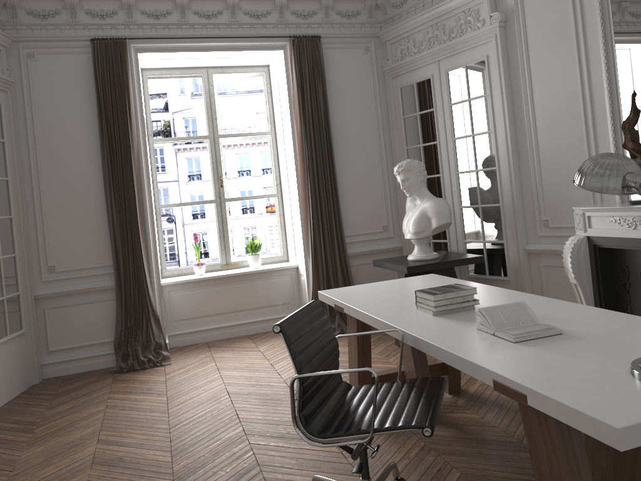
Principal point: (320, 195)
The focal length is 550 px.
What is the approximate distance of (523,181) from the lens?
483 centimetres

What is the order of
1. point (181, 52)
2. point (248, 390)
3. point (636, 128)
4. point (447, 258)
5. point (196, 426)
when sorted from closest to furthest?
point (196, 426), point (636, 128), point (248, 390), point (447, 258), point (181, 52)

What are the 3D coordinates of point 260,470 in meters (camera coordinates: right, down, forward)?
(-0.31, 1.44, 2.91)

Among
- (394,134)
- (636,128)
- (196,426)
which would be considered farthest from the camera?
(394,134)

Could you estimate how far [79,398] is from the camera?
4.43m

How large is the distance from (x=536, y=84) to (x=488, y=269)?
171cm

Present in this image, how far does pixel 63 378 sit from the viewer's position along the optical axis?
5040 mm

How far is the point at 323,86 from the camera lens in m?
5.89

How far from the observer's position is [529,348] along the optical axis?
2.08 m

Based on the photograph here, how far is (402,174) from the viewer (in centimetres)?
498

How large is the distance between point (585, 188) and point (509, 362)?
65cm

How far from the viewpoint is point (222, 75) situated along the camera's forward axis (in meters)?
9.23

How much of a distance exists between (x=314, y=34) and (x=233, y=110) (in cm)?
358

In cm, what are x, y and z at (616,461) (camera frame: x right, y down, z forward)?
(102, 92, 191)

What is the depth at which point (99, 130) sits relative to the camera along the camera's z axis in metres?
5.28

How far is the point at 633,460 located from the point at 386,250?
424 centimetres

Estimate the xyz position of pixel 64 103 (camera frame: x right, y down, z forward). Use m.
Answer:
(-2.43, -0.87, 5.25)

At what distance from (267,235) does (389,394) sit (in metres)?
7.05

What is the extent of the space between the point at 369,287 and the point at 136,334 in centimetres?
261

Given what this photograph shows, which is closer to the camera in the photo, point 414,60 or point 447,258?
point 447,258

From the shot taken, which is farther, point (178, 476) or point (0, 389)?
point (0, 389)

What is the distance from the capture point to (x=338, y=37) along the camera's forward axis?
6079 millimetres

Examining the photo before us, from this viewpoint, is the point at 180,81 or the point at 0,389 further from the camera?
the point at 180,81
